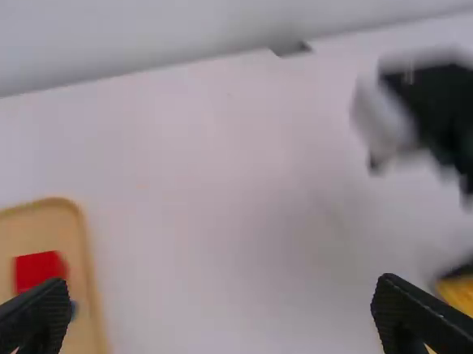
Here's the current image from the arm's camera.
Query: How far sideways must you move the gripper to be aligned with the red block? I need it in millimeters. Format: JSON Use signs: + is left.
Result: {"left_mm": 141}
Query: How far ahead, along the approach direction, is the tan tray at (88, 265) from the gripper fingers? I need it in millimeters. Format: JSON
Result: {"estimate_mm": 143}
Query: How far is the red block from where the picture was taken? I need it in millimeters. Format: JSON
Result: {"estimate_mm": 242}
